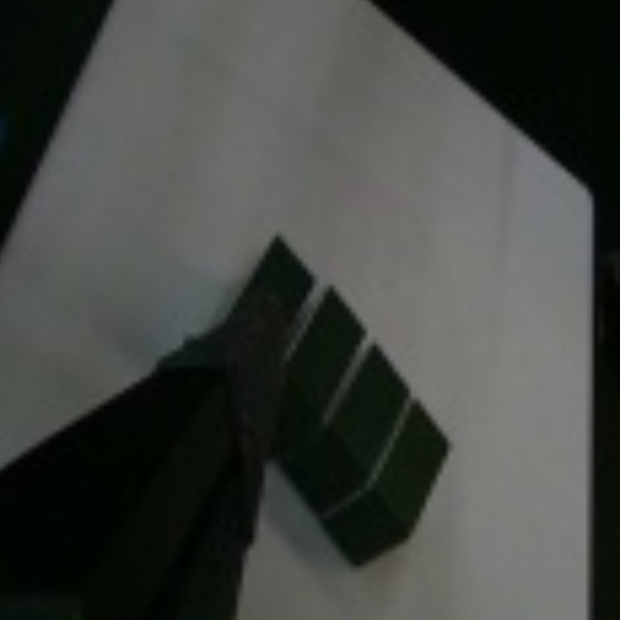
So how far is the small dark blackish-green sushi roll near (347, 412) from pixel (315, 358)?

About 1.9 cm, straight-line.

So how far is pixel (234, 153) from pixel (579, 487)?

About 21.1 cm, straight-line.

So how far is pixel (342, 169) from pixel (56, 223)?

About 13.6 cm, straight-line.

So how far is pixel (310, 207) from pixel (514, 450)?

About 13.2 cm, straight-line.

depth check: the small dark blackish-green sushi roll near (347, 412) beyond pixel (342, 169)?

no

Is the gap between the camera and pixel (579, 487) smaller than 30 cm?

no

